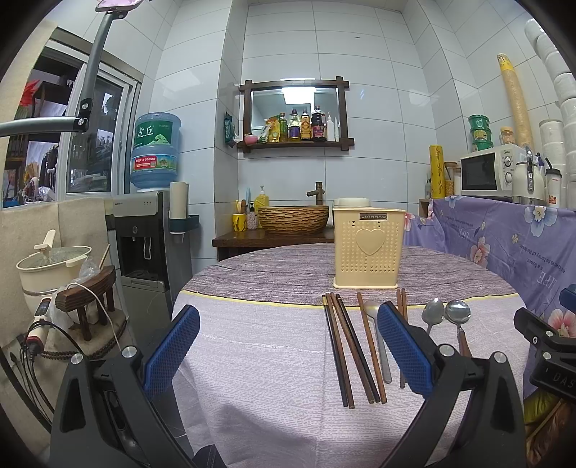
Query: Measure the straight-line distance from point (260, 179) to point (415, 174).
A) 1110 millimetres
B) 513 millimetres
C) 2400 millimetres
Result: A
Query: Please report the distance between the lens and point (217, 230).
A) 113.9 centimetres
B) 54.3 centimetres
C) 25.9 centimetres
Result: A
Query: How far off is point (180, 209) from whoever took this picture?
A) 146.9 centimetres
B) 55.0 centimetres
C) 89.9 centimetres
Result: C
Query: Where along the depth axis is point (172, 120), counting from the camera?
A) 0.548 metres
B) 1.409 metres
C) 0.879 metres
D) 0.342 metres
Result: C
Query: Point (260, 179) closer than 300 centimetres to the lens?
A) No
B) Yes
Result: B
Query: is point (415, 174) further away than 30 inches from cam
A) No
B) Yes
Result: B
